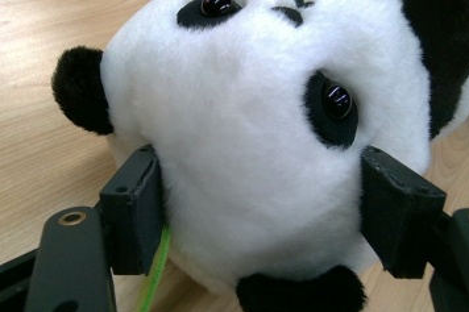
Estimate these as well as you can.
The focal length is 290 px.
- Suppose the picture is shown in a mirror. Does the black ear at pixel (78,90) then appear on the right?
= yes
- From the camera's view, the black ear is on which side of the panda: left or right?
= left
